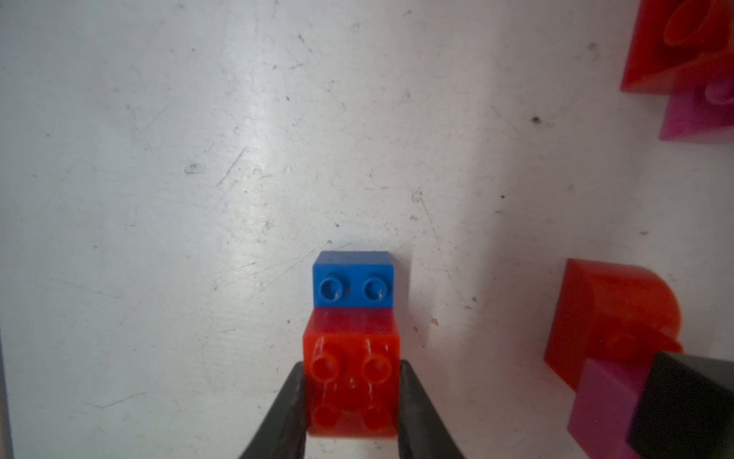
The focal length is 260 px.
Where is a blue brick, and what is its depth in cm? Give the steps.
Location: (353, 282)
Edges: (313, 278), (394, 280)
Size in the image = √((394 - 313)² + (280 - 278)²) = 81 px
Real size ≈ 3.2 cm
Depth = focal length · real size / size in the image = 260 · 3.2 / 81 = 10.3 cm
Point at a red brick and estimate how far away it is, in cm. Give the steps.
Location: (351, 381)
Edges: (305, 372), (398, 372)
Size in the image = 398 - 305 = 93 px
Real size ≈ 3.1 cm
Depth = focal length · real size / size in the image = 260 · 3.1 / 93 = 8.7 cm
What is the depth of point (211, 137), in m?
0.115
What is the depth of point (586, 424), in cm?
9.7
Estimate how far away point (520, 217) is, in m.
0.115
